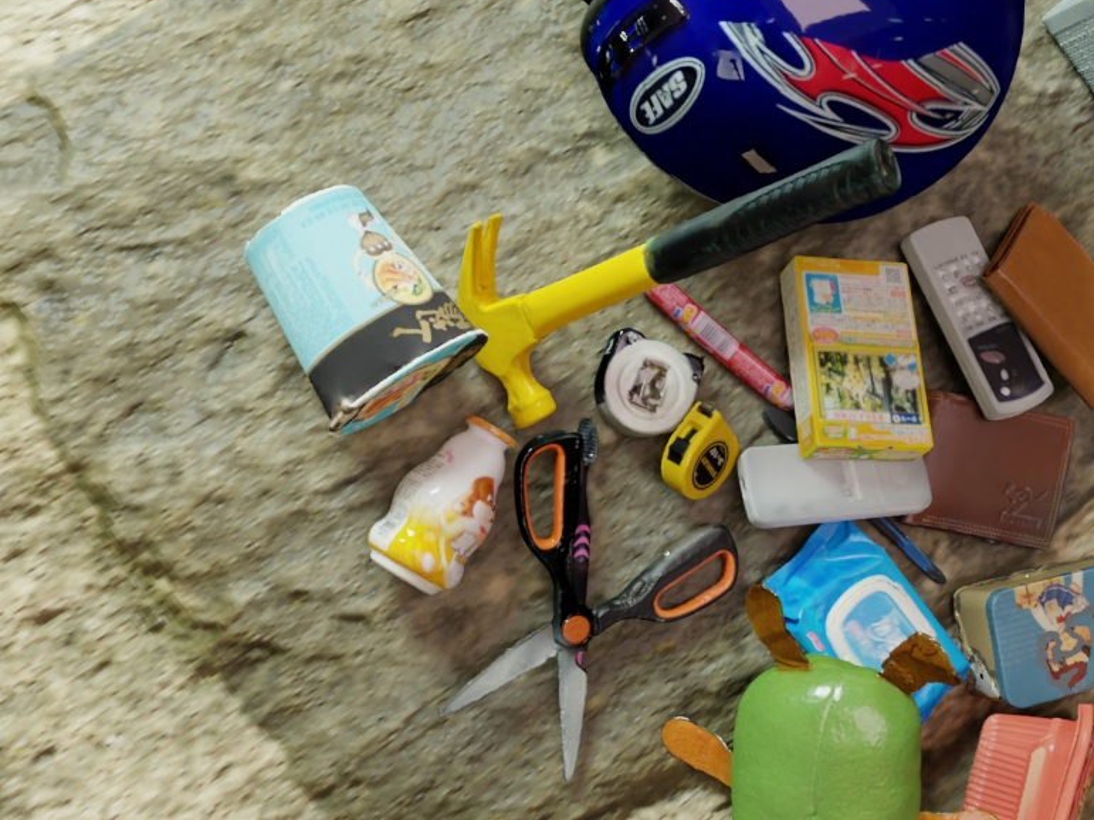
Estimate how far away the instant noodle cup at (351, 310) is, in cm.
77.1
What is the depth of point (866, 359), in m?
0.873
